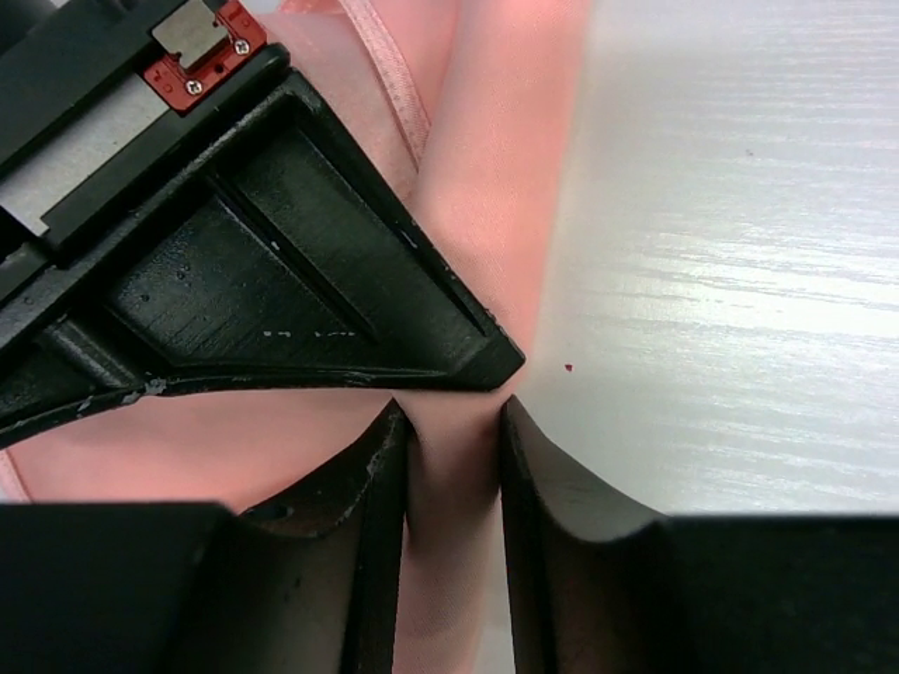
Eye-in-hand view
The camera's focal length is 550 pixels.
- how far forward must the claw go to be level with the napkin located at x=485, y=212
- About 36 mm.
